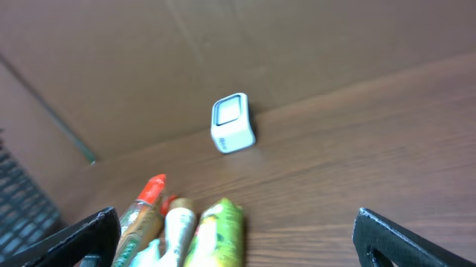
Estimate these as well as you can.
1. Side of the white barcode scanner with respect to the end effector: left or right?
Left
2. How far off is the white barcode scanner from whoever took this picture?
53.3 centimeters
